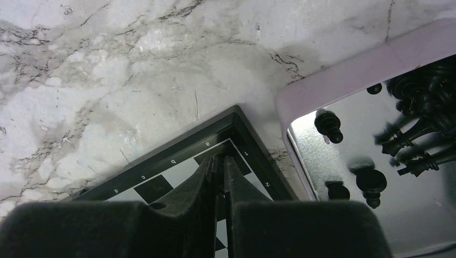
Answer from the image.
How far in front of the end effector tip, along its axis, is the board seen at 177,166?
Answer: approx. 1.2 cm
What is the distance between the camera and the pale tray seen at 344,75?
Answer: approx. 12.6 cm
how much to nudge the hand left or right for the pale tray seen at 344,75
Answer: 6.8 cm to the right
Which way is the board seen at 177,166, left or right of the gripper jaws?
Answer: left
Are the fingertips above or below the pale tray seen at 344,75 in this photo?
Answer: below
